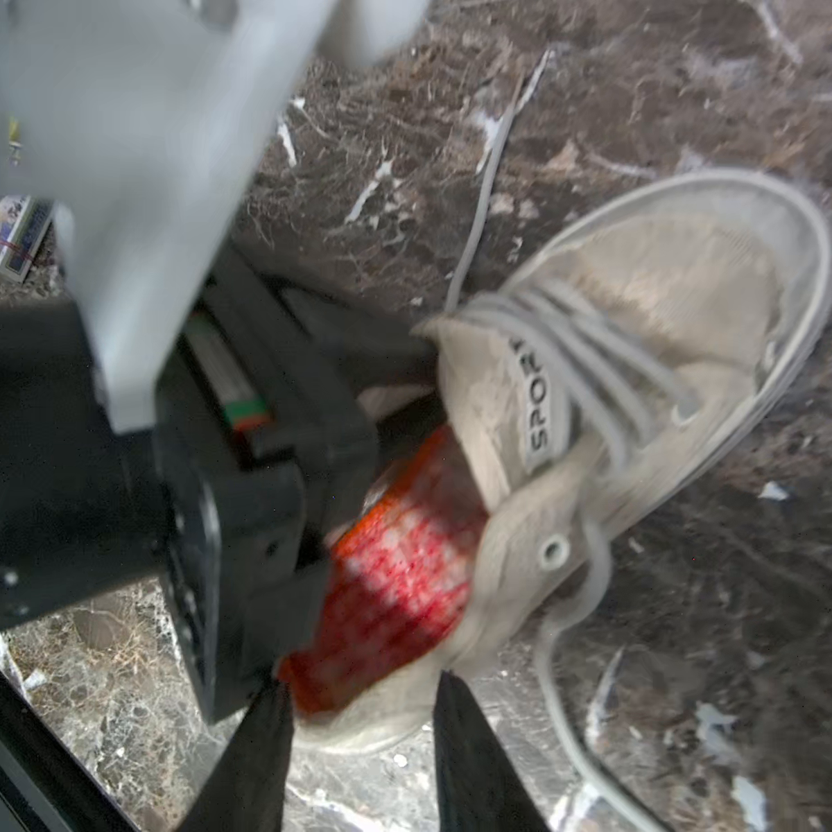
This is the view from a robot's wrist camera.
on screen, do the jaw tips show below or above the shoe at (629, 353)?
below
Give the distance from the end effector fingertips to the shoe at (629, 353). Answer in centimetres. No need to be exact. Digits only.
11
